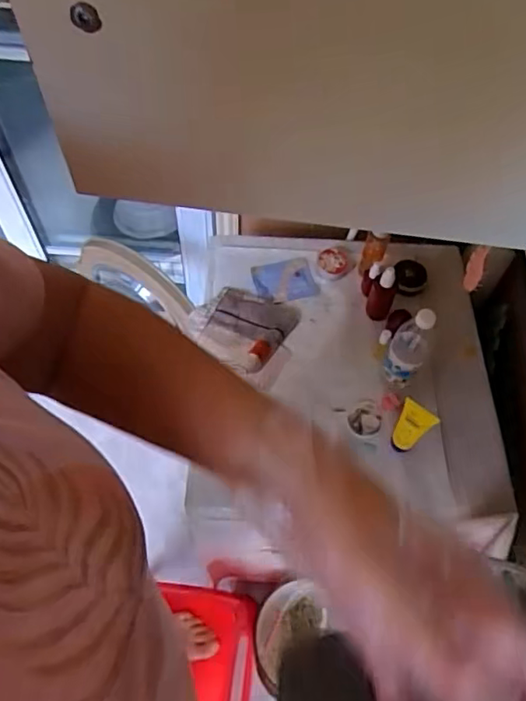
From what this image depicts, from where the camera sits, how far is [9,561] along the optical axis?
0.686 feet

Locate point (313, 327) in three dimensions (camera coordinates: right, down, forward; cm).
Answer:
(10.9, -5.4, 120.4)

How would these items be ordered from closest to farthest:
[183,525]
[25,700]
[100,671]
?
1. [25,700]
2. [100,671]
3. [183,525]

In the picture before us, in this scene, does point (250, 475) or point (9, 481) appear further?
point (250, 475)

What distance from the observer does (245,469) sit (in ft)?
0.900

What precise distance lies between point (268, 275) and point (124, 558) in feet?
3.271

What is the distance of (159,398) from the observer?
33.6 centimetres

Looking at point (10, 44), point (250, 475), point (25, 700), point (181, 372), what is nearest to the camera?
point (25, 700)

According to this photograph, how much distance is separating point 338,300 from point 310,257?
11.5cm

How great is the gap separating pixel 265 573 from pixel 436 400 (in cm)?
72.6

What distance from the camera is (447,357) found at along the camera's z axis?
1.140 metres

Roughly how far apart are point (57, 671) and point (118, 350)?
0.169 m

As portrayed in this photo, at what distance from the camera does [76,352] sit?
1.109 feet

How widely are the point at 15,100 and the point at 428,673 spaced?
139.4cm

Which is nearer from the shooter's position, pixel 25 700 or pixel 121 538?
pixel 25 700

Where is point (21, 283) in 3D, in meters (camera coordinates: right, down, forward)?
(-0.131, -0.038, 0.309)

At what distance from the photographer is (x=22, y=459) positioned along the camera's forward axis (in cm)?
22.3

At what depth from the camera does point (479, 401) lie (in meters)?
1.144

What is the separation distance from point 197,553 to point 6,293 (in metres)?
1.451

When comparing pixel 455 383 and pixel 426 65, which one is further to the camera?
pixel 455 383

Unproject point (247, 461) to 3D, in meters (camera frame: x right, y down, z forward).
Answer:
(-0.007, 0.051, 0.275)

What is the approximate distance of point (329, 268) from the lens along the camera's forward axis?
122.1 centimetres

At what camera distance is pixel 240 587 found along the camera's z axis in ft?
5.694
